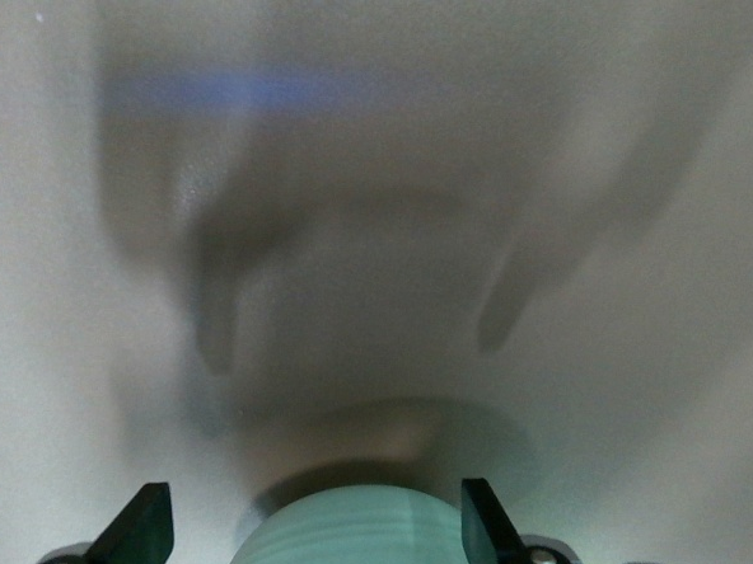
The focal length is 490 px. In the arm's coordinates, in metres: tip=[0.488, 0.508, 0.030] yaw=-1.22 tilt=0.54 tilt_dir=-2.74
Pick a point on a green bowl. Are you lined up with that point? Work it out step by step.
Green bowl: pixel (369, 546)
Where the gripper would land: (319, 415)
Error right in the picture ≈ 0.016 m
Error up in the picture ≈ -0.017 m
Picture right, in the arm's axes = (cos(yaw), sin(yaw)) = (cos(-1.22), sin(-1.22)) = (0.344, -0.939)
Picture up, in the arm's axes = (-sin(yaw), cos(yaw)) = (0.939, 0.344)
Move = error right × picture right + error up × picture up = 0.016 × (0.344, -0.939) + (-0.017) × (0.939, 0.344) = (-0.010, -0.021) m
New position = tip + move = (0.488, 0.508) + (-0.010, -0.021) = (0.478, 0.487) m
Distance to move = √((-0.010)² + (-0.021)²) = 0.023 m
Lined up (within 0.02 m)? 0.023 ≥ 0.02, so no
